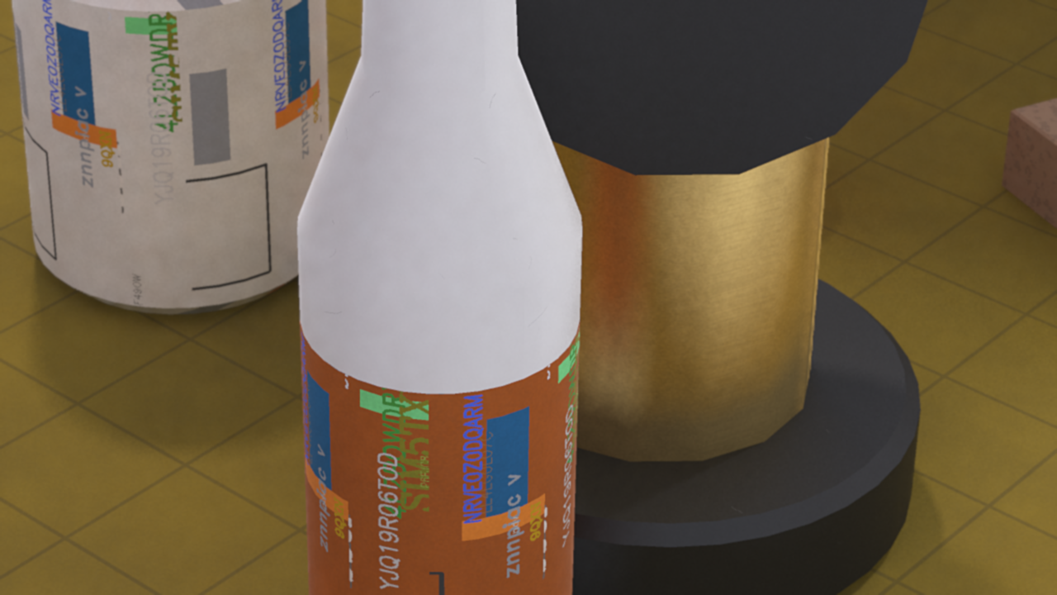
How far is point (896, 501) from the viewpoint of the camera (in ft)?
2.410

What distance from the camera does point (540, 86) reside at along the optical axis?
64.2 centimetres

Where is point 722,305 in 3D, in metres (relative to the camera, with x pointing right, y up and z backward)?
(0.046, -0.002, -0.697)

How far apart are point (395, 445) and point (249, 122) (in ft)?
0.698

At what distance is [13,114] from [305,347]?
0.339 m

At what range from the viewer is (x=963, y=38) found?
3.227 feet

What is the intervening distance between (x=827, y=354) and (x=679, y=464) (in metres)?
0.064

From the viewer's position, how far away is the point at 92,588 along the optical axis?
2.395 feet

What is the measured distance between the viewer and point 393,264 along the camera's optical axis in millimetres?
590

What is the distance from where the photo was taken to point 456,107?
58.1 centimetres

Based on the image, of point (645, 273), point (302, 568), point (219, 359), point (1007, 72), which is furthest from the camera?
point (1007, 72)

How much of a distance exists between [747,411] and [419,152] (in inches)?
6.52

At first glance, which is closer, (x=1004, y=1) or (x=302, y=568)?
(x=302, y=568)

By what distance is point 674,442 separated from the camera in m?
0.717

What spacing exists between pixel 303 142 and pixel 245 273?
0.041m

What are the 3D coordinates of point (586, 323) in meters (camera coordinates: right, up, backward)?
(0.014, -0.006, -0.703)

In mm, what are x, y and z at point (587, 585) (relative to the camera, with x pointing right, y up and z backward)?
(14, -70, -707)

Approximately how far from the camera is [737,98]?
64.5 centimetres

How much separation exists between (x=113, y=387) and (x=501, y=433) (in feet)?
0.724

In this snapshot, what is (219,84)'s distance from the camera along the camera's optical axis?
79.2 centimetres

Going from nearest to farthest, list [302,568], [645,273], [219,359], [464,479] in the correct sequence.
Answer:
[464,479], [645,273], [302,568], [219,359]

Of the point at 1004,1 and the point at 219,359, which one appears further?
the point at 1004,1
